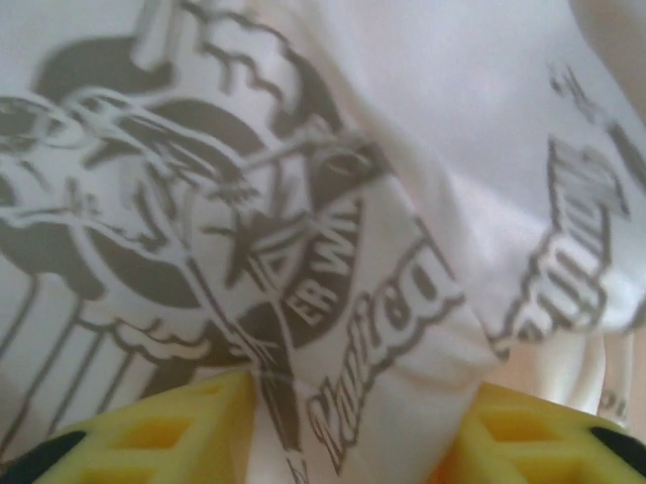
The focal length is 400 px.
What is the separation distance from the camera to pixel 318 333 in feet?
0.27

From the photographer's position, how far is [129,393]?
94 millimetres

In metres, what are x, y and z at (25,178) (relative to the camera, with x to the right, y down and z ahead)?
(-0.068, -0.014, 0.088)

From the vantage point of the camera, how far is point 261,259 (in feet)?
0.28

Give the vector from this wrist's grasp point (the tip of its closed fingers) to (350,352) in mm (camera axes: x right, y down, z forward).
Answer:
(3, -14, -17)

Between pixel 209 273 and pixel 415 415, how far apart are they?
0.05 meters

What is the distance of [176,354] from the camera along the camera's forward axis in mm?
95

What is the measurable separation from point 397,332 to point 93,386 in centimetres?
7.3

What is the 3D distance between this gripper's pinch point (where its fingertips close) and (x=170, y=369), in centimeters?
4.0

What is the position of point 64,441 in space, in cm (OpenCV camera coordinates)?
(-4.2, 3.1, 6.2)

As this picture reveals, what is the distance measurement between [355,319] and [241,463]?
45 mm

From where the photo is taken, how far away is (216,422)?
70mm

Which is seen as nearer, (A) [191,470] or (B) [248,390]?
(A) [191,470]

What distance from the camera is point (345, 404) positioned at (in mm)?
77

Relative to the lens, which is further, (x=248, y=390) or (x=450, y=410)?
(x=248, y=390)

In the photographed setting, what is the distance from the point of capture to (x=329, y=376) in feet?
0.27

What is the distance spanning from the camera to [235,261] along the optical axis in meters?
0.09

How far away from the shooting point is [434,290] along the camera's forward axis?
69 mm

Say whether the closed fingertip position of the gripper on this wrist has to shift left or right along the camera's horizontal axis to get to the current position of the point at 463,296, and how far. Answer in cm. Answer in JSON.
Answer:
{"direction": "right", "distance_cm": 2.2}

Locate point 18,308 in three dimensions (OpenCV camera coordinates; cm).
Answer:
(-7.1, 1.5, 9.0)

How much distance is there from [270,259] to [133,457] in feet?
0.14
